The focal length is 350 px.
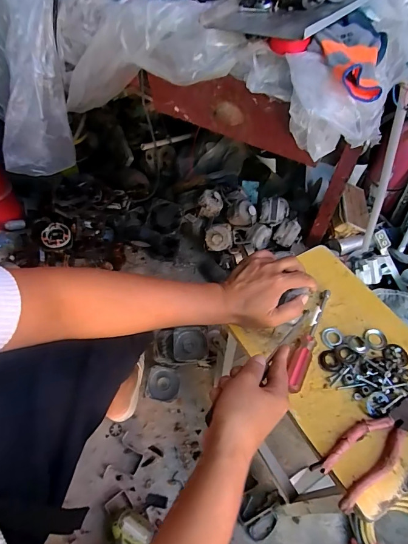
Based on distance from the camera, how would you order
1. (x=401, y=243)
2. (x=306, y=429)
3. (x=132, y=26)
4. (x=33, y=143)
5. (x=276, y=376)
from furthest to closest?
(x=401, y=243)
(x=33, y=143)
(x=132, y=26)
(x=306, y=429)
(x=276, y=376)

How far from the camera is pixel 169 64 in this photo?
532 mm

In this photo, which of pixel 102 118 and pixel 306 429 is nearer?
pixel 306 429

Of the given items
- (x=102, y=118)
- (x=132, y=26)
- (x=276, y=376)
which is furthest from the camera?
(x=102, y=118)

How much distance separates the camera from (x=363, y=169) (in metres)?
1.128

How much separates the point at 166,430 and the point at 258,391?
587 mm

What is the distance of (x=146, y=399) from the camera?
0.871 metres

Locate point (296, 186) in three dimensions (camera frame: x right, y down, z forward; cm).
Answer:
(31.9, -29.4, 118.7)

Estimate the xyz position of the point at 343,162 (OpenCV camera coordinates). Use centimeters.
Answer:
(35.3, -27.8, 87.3)

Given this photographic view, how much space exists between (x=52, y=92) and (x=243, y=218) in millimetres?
608

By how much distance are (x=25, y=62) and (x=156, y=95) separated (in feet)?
0.774

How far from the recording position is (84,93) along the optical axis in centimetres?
63.4

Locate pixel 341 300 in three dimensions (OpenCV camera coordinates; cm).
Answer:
(21.9, 4.6, 55.3)

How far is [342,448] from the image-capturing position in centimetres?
41.7

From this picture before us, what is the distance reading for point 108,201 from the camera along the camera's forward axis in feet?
3.503

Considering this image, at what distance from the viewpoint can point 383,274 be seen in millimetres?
1041

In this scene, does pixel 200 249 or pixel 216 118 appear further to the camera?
pixel 200 249

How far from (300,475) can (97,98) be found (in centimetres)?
90.3

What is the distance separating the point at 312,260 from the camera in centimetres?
59.4

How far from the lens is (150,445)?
2.698ft

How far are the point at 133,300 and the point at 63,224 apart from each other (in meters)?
0.729

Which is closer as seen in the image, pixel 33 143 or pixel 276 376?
pixel 276 376

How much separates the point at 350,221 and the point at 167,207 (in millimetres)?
568
